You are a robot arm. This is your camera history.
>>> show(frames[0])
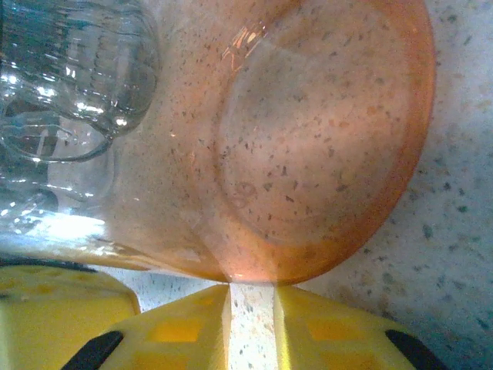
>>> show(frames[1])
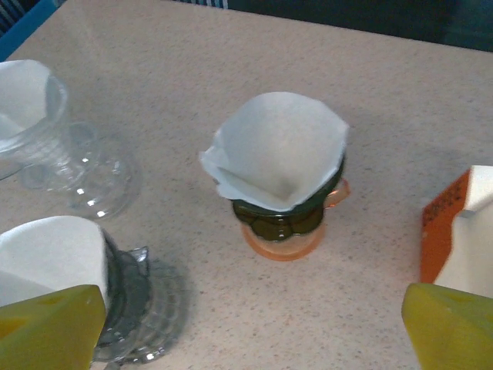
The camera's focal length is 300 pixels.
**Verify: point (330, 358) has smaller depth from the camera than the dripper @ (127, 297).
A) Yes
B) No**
B

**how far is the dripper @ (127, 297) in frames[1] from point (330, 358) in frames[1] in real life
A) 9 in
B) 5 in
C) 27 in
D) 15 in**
A

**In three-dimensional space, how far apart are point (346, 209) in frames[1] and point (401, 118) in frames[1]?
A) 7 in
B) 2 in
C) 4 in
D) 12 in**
A

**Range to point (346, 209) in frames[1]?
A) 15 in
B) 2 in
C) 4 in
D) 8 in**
A

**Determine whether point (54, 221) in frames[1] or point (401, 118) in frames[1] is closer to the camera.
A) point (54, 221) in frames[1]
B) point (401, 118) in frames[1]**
A

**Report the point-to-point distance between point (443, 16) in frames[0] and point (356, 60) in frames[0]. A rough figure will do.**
1 in.

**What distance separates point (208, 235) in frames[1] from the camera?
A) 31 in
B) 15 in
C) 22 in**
B

